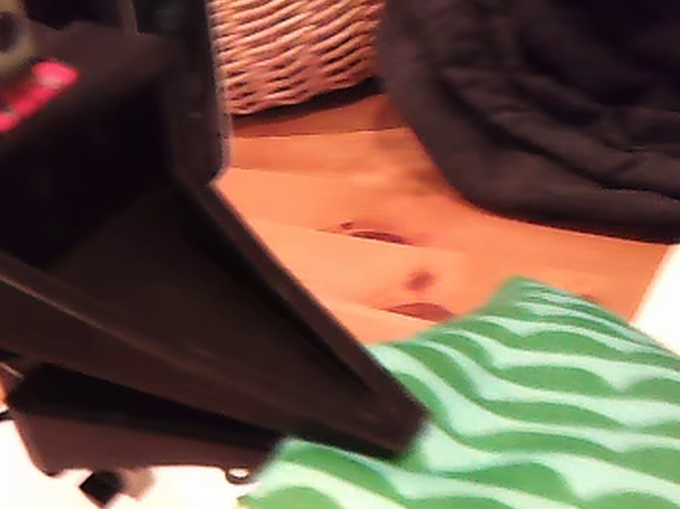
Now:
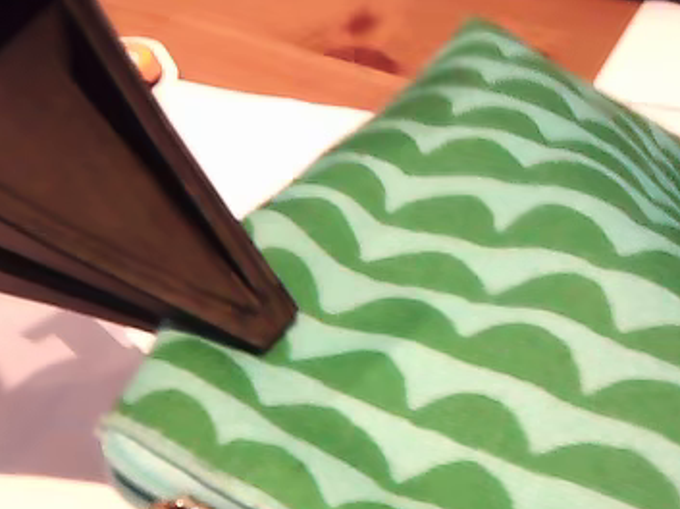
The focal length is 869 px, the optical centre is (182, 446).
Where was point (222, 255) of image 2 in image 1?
moved
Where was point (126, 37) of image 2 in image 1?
hidden
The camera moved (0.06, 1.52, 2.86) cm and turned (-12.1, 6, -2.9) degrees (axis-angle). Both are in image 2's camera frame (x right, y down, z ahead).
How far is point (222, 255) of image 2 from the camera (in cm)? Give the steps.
In image 1: it moved, so can't triangulate
Depth ≈ 14.9 cm
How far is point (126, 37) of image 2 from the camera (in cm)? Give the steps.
In image 1: hidden, so can't triangulate
Depth ≈ 34.6 cm
